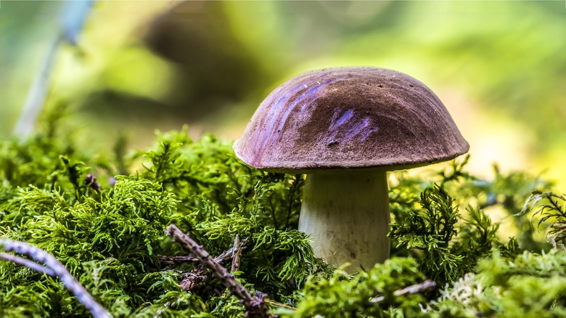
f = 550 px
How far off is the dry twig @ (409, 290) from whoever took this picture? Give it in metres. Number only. 0.153
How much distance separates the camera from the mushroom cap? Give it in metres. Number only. 0.189
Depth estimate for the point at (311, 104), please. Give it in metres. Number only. 0.197
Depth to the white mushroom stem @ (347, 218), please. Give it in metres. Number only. 0.218
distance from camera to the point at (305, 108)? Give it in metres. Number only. 0.196
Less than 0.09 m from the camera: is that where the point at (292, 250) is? nope
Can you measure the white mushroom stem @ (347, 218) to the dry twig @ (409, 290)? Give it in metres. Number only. 0.067
